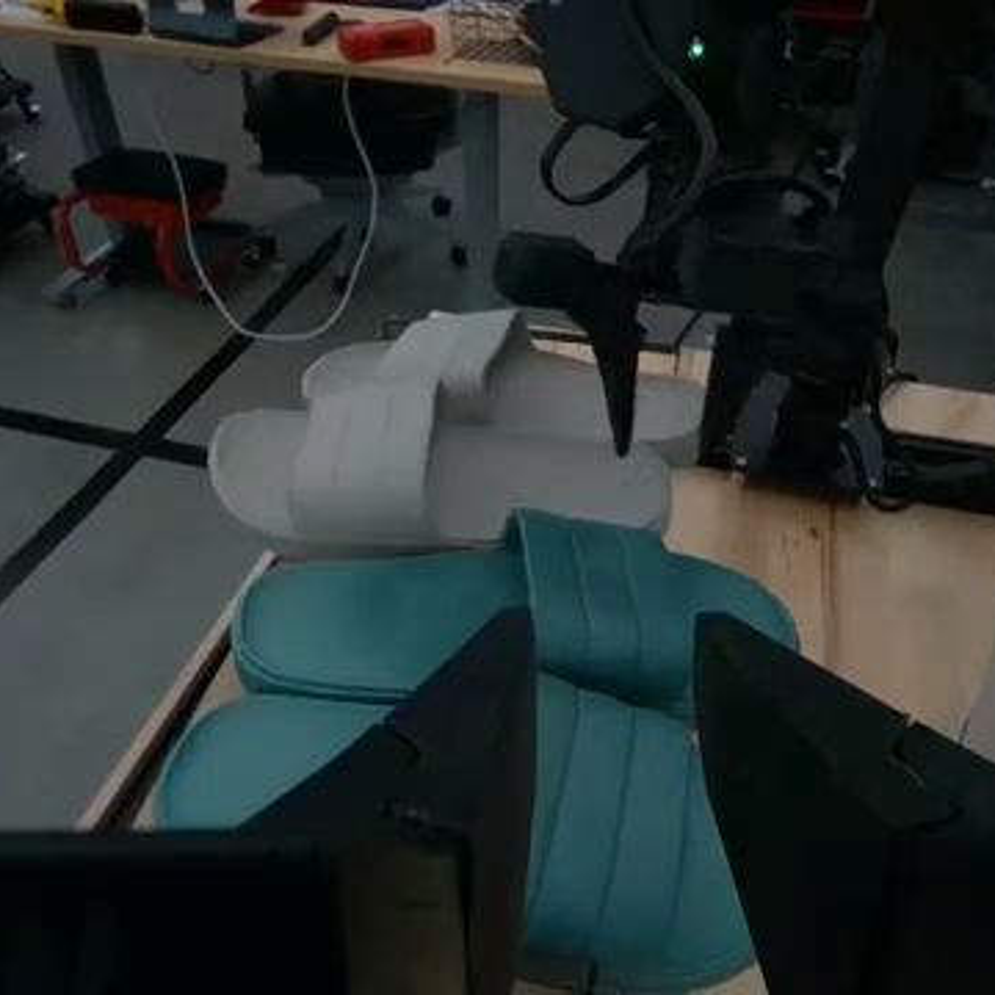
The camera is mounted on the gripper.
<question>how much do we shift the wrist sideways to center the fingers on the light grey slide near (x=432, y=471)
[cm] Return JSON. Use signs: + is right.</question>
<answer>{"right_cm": -6.6}</answer>
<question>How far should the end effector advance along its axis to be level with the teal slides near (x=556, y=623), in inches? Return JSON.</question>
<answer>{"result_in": 9.7}</answer>
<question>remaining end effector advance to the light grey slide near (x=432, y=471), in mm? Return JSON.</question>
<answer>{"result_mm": 364}</answer>
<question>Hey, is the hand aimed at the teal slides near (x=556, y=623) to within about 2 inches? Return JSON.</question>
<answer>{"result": false}</answer>
